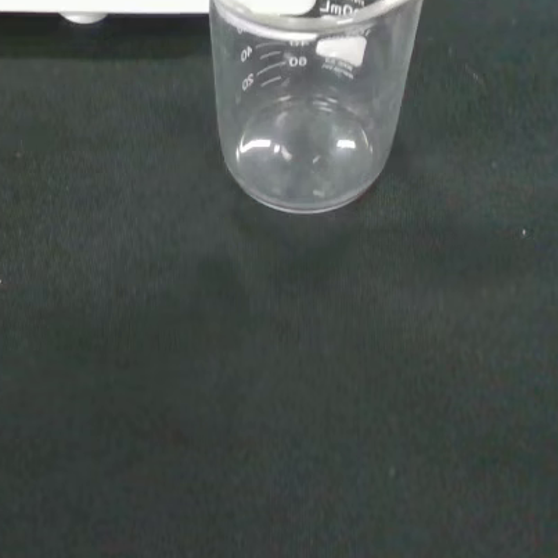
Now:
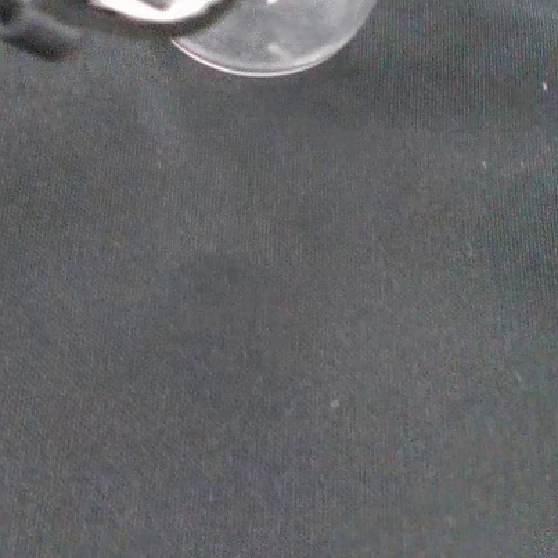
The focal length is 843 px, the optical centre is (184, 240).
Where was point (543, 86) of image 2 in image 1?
[523, 231]
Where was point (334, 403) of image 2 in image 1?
[391, 472]
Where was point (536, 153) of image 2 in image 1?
[520, 281]
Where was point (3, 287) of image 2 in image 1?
[155, 407]
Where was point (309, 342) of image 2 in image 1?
[370, 430]
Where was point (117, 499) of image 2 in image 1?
[248, 547]
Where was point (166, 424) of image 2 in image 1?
[276, 494]
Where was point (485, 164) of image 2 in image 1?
[484, 292]
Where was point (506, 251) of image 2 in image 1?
[504, 354]
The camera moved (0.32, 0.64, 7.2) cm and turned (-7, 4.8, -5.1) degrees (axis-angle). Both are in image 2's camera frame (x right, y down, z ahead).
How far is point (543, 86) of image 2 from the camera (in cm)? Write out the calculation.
Same point in image 1: (523, 231)
Lens distortion: small
With the camera's turn undone = (523, 231) rotated by (7, -4.8, 5.1) degrees = (449, 156)
Parallax in x = 449 - 543 = -94 px
Pixels from centre = 449 - 184 = 265 px
Depth = (focal length * move right - pixels from centre * move ahead) / parallax = (843 * 0.32 - 265 * 7.2) / (-94) = (269.76 - 1908) / (-94) = -1638.24 / (-94) = 17.4 cm
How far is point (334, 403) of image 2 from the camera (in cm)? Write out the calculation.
Same point in image 1: (391, 472)
Lens distortion: small
With the camera's turn undone = (391, 472) rotated by (7, -4.8, 5.1) degrees = (297, 375)
Parallax in x = 297 - 334 = -37 px
Pixels from centre = 297 - 184 = 113 px
Depth = (focal length * move right - pixels from centre * move ahead) / parallax = (843 * 0.32 - 113 * 7.2) / (-37) = (269.76 - 813.6) / (-37) = -543.84 / (-37) = 14.7 cm
